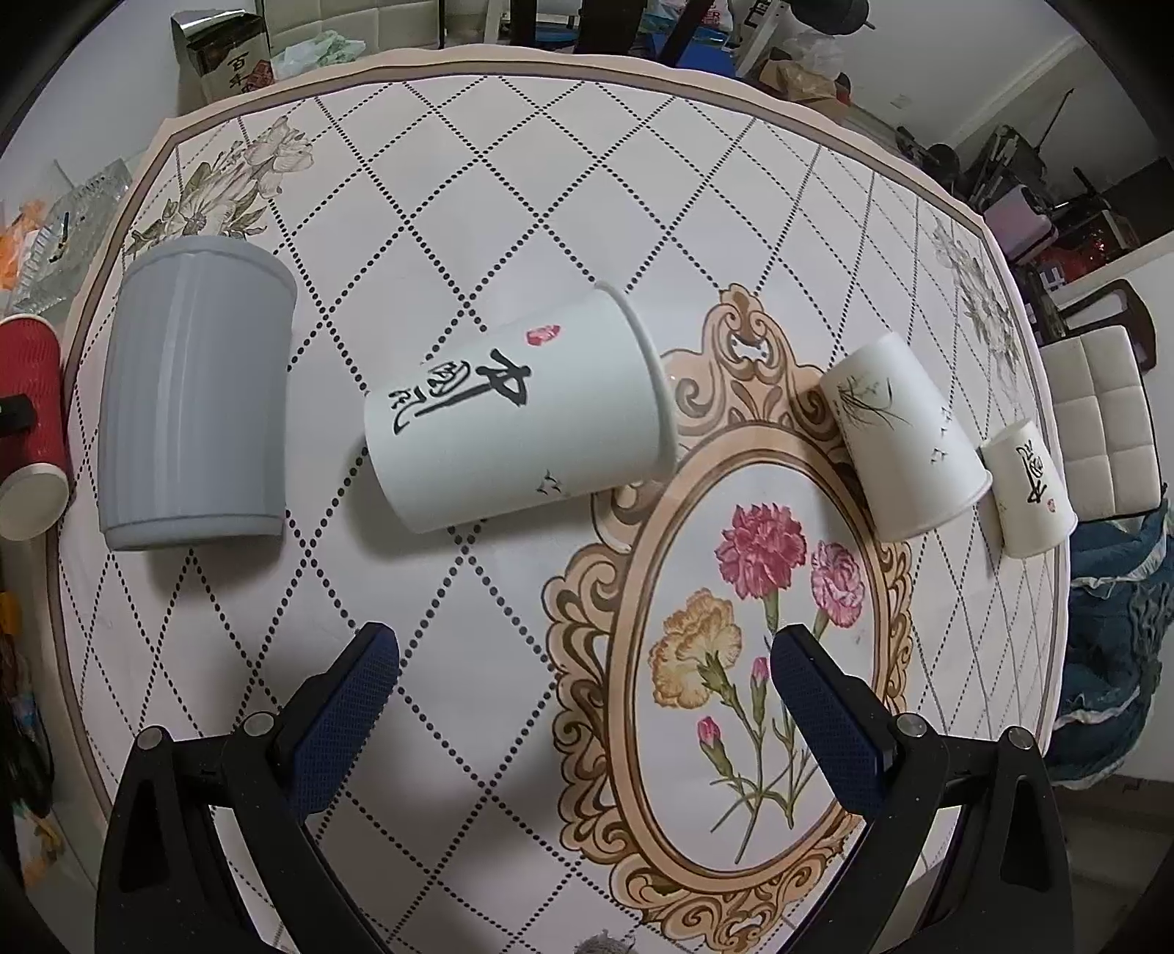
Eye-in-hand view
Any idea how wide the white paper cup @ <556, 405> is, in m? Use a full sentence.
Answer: Edge to edge, the white paper cup @ <556, 405> spans 0.056 metres.
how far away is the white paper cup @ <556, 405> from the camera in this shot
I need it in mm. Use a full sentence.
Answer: Measured from the camera, the white paper cup @ <556, 405> is 123 millimetres away.
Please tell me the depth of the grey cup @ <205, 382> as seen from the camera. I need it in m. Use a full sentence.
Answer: The camera sees the grey cup @ <205, 382> at a depth of 0.100 metres.
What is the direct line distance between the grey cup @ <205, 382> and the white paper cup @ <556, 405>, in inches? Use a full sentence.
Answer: The grey cup @ <205, 382> and the white paper cup @ <556, 405> are 4.4 inches apart.
